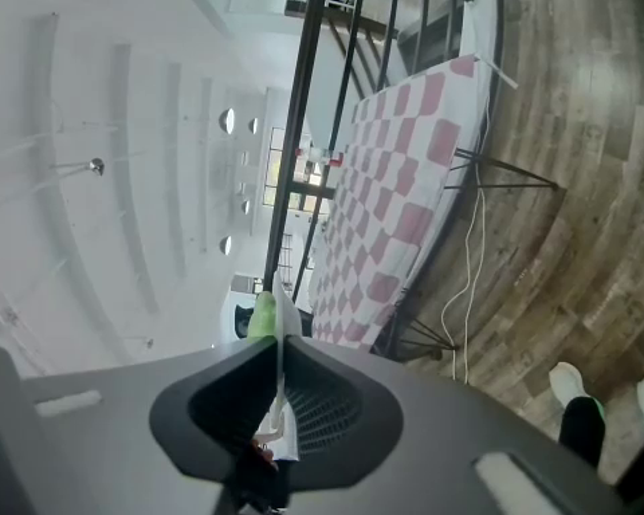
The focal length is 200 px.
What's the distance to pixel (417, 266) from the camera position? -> I'd say 138.5 centimeters.
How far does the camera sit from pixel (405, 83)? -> Somewhere near 42.3 centimeters.
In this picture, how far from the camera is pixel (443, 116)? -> Looks like 32.7 centimeters.
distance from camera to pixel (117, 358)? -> Roughly 246.6 centimeters.
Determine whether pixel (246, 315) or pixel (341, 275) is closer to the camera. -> Pixel (341, 275) is the nearer one.
